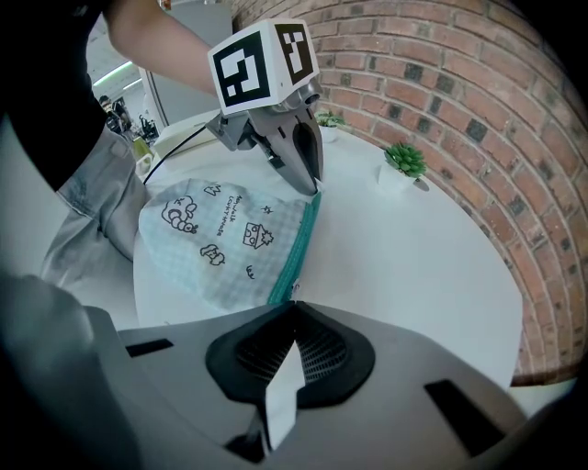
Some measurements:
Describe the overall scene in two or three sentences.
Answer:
A pale checked pouch with cartoon drawings lies on a white table, with a gripper carrying black-and-white square markers reaching over it. Small green potted plants stand on the far side of the table. A person stands at the left, and more of the room is visible behind them.
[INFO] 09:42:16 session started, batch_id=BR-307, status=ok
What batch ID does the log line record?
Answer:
The batch ID is BR-307.
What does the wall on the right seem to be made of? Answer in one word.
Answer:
Brick
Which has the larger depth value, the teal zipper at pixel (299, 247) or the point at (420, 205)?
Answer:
the point at (420, 205)
